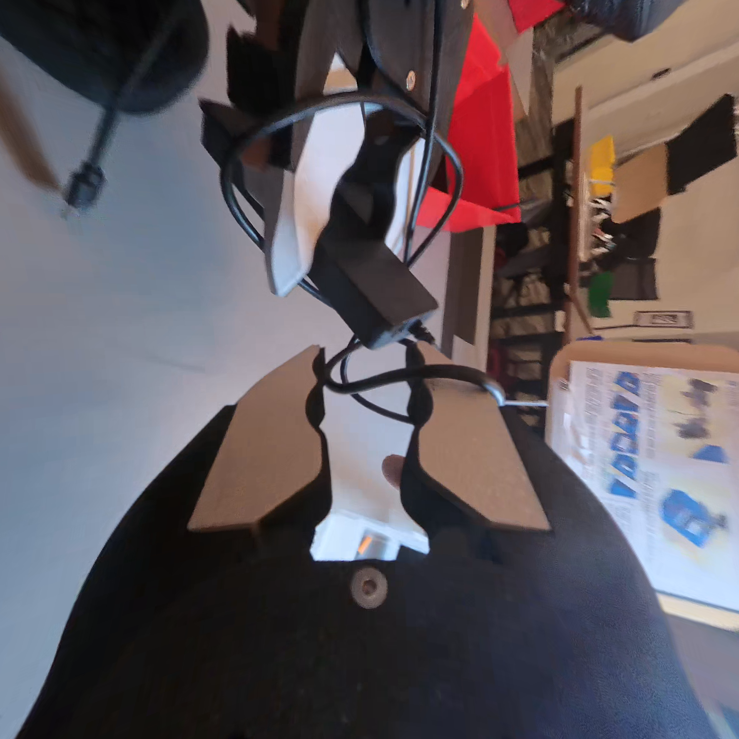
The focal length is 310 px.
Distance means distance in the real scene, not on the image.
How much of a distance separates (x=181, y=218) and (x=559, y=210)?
6.707 feet

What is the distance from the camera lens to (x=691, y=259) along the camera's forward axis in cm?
351.0

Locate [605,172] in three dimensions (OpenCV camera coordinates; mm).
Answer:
(1436, -1200, 1886)

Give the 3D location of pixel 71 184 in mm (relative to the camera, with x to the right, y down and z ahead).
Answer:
(-164, -102, 171)

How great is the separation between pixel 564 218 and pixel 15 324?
213.2cm

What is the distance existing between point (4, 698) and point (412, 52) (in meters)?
0.360

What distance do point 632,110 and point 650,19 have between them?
18.473 ft

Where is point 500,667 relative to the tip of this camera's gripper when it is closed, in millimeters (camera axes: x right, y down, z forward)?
(18, 48, -103)

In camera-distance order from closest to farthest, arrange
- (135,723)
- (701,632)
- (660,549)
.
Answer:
(135,723), (660,549), (701,632)

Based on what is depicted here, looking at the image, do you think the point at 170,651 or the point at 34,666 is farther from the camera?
the point at 34,666

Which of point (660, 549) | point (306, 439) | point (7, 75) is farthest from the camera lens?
point (660, 549)

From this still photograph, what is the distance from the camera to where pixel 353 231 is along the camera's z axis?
16.3 centimetres

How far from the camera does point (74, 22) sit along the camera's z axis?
164 millimetres

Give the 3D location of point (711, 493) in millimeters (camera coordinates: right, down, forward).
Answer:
(428, 155, 387)

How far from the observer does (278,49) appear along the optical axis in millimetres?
110

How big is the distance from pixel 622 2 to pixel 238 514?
169mm

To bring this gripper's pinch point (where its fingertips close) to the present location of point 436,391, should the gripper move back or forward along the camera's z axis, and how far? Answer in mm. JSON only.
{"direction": "back", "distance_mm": 45}

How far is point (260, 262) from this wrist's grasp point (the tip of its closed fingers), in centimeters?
17.3

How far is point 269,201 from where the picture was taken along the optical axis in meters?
0.128

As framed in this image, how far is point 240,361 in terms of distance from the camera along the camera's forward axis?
0.827ft

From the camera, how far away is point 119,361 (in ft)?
0.634

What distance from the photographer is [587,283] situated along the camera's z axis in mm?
1569

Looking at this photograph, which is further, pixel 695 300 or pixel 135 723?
pixel 695 300

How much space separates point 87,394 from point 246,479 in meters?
0.176

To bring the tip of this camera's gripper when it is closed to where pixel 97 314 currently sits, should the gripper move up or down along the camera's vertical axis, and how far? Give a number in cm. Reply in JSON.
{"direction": "up", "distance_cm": 2.4}

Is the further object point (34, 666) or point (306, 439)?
point (34, 666)

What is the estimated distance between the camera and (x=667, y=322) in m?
2.252
